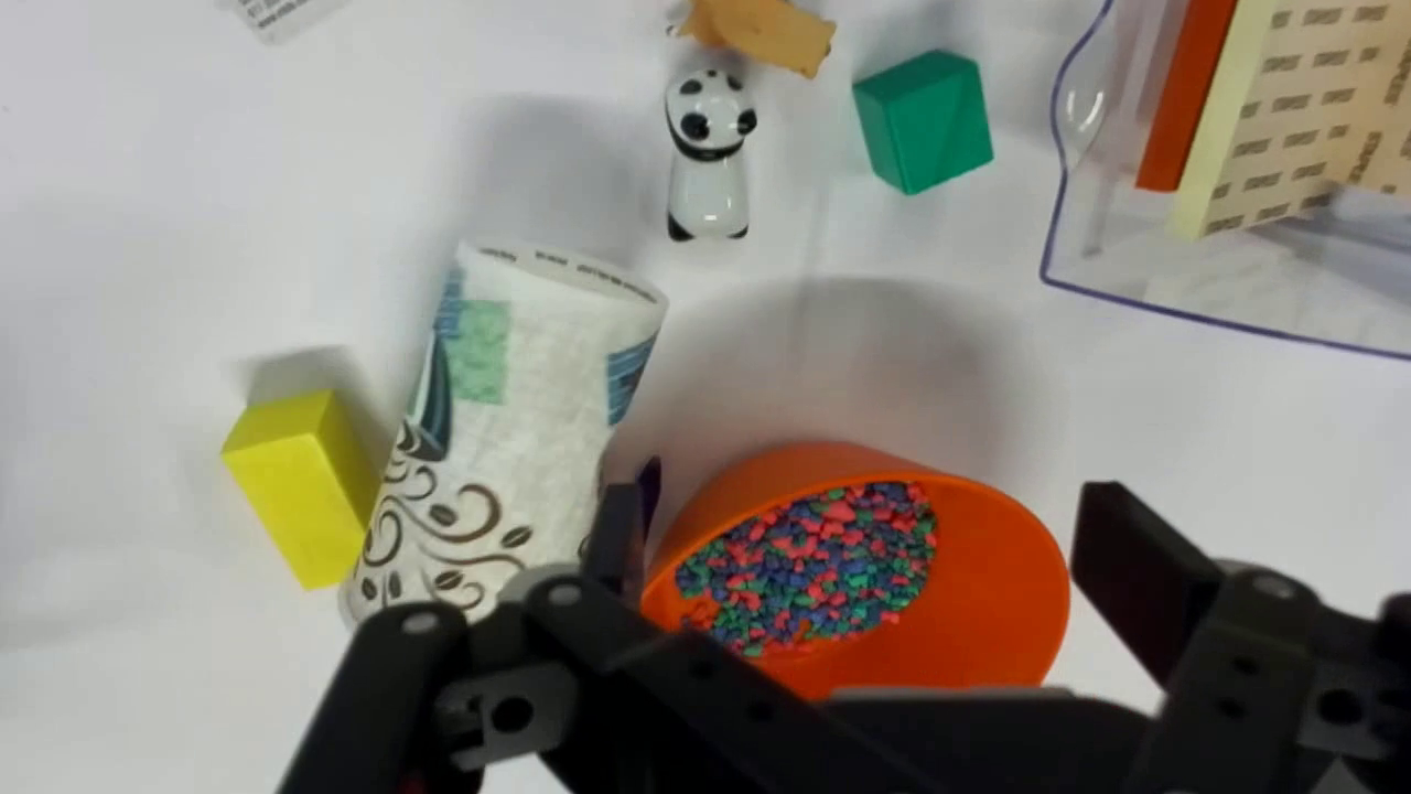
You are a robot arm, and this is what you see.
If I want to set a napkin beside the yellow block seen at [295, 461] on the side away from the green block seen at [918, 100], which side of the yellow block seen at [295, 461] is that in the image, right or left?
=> left
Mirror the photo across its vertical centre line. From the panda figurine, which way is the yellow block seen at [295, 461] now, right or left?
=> right
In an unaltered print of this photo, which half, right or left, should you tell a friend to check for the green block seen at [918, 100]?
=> right
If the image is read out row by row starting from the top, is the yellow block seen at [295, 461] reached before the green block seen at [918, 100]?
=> no
